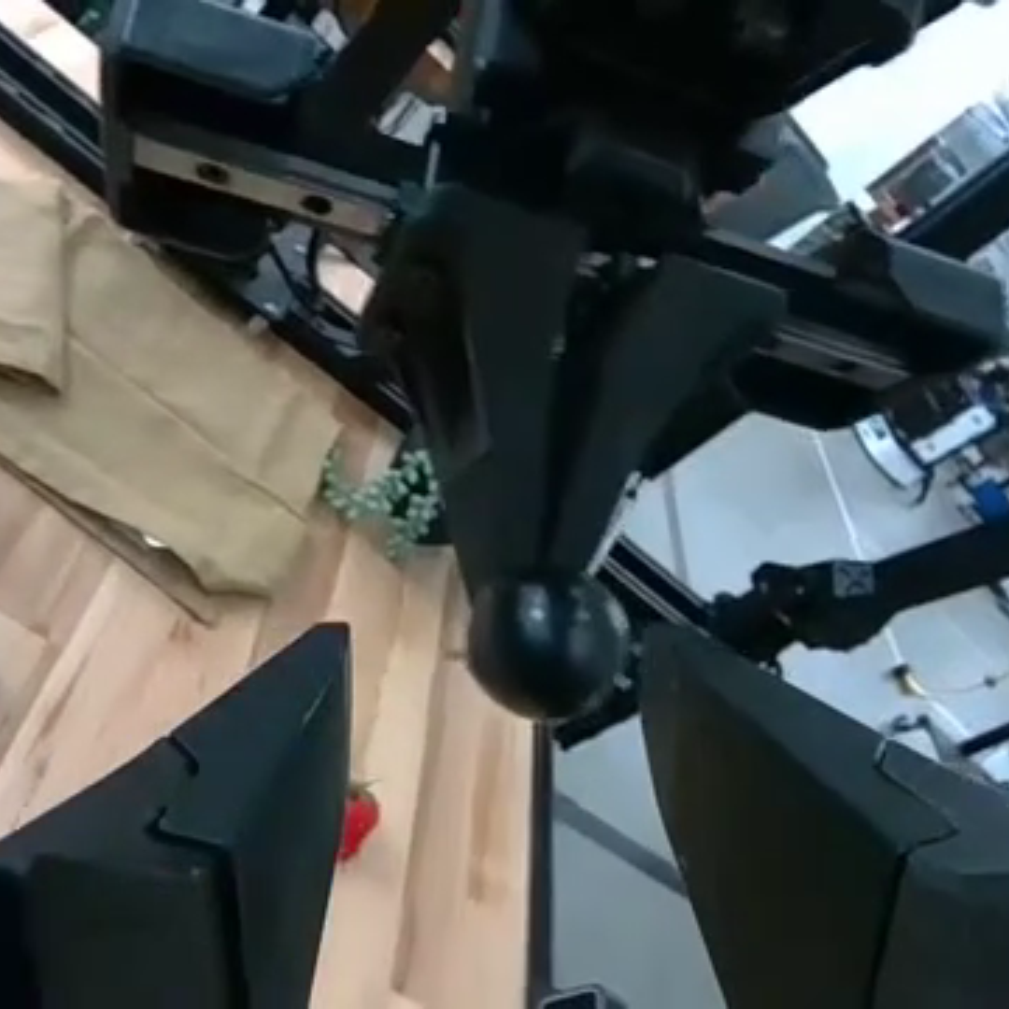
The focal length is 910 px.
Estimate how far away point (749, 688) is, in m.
0.087
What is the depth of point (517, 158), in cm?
16.9
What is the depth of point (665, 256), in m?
0.173
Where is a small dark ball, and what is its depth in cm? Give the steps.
Pixel: (550, 620)
Opposite edges: (549, 578), (549, 718)
Size in the image = 718 - 578 = 140 px
Actual size ≈ 2.1 cm
Depth = focal length · actual size / size in the image = 910 · 2.1 / 140 = 13.7 cm
